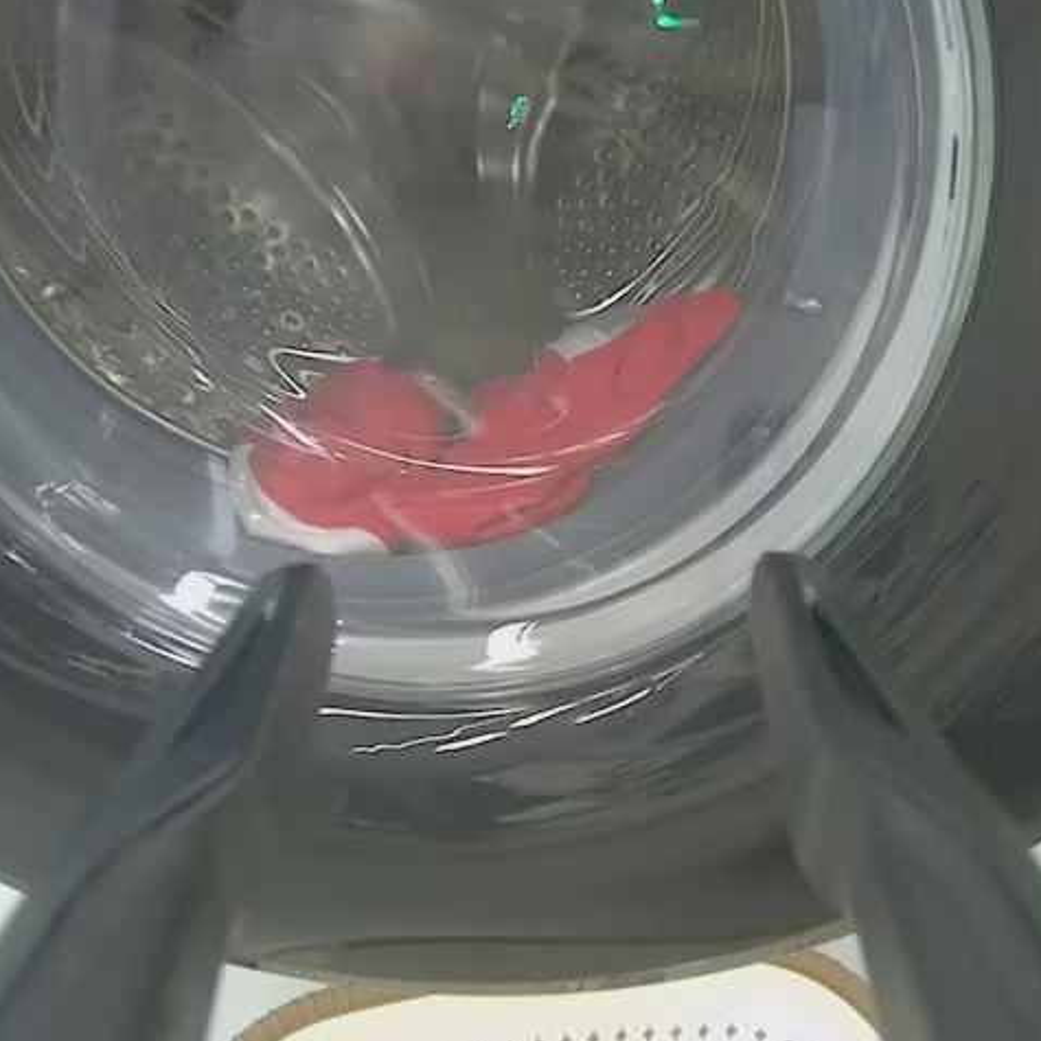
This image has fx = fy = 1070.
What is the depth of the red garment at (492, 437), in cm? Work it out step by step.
Actual size ≈ 15.5 cm
Opposite edges: (259, 486), (660, 403)
Size in the image = sqrt((660 - 259)^2 + (486 - 403)^2) = 409 px
Depth = focal length * actual size / size in the image = 1070 * 15.5 / 409 = 40.6 cm
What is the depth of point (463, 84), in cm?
35.9
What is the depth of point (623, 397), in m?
0.41
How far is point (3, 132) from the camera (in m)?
0.33
